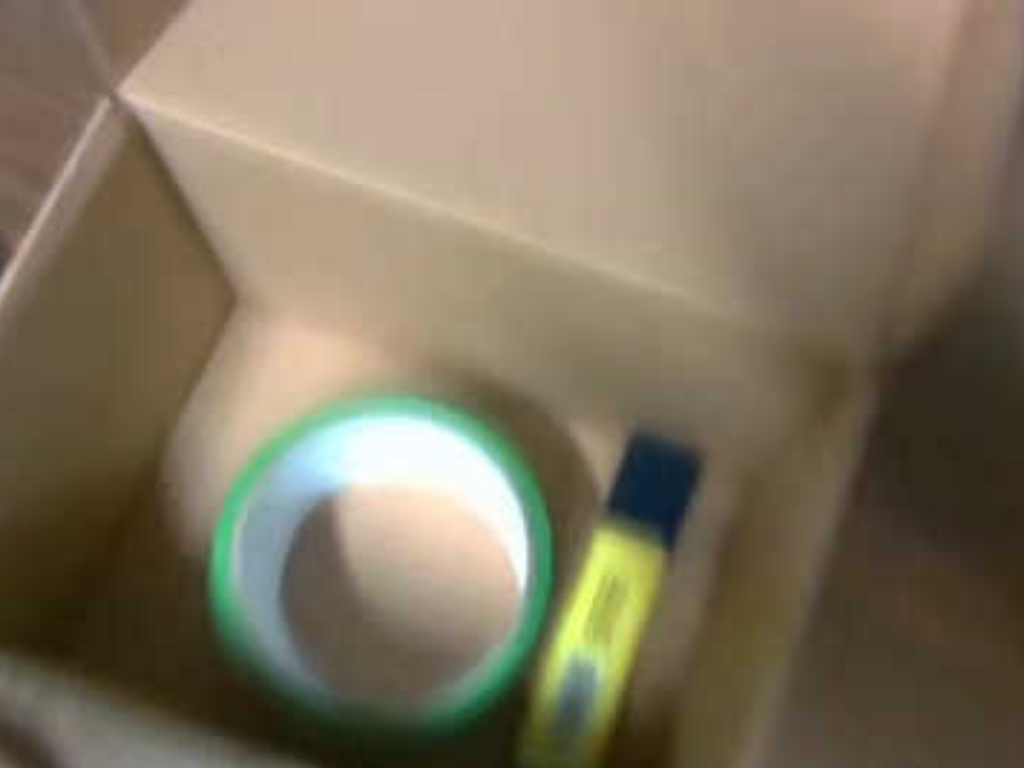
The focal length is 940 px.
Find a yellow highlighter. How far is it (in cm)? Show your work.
Position in the image: (582, 677)
Edges: (565, 608), (642, 633)
Size in the image = √((642 - 565)² + (633 - 608)²) = 81 px
Real size ≈ 2.4 cm
Distance = focal length · real size / size in the image = 940 · 2.4 / 81 = 27.9 cm
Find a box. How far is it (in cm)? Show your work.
Position in the image: (599, 217)
Edges: (69, 164), (849, 482)
Size in the image = √((849 - 69)² + (482 - 164)²) = 842 px
Real size ≈ 19.1 cm
Distance = focal length · real size / size in the image = 940 · 19.1 / 842 = 21.3 cm
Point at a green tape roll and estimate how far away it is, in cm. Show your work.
Position in the image: (389, 441)
Edges: (232, 487), (536, 639)
Size in the image = √((536 - 232)² + (639 - 487)²) = 340 px
Real size ≈ 9.1 cm
Distance = focal length · real size / size in the image = 940 · 9.1 / 340 = 25.2 cm
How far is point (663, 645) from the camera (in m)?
0.290
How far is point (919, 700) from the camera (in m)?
0.292
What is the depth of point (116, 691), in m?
0.273
